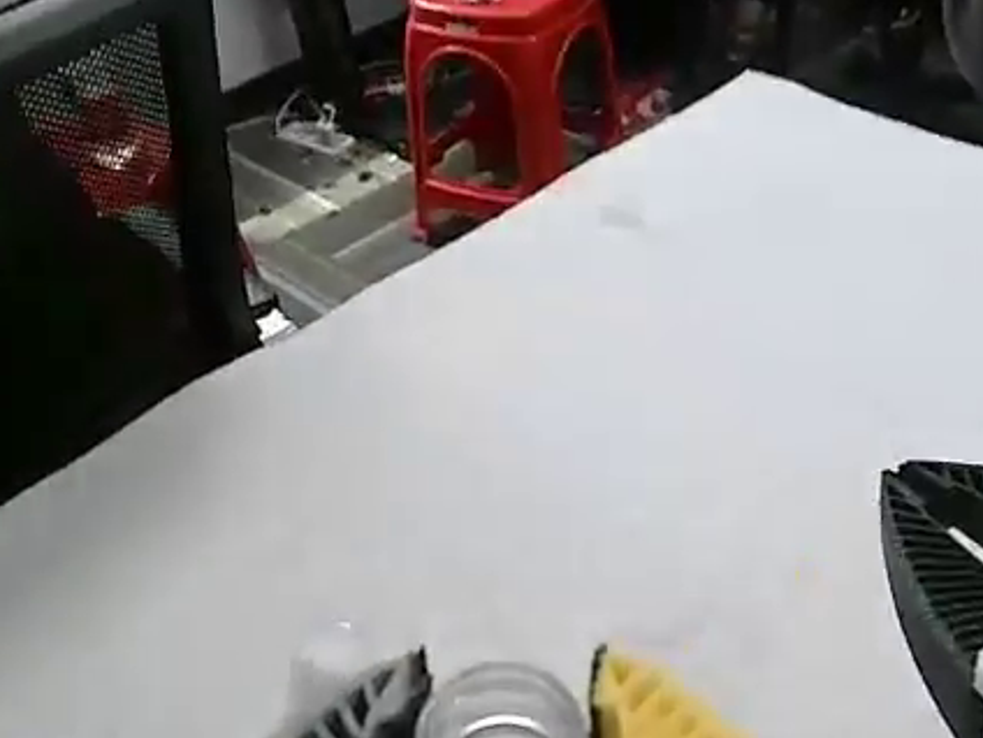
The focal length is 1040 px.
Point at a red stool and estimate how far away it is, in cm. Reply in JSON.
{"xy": [518, 38], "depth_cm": 159.2}
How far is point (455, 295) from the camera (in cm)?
56.5
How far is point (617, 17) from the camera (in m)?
1.937
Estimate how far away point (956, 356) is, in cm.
49.8
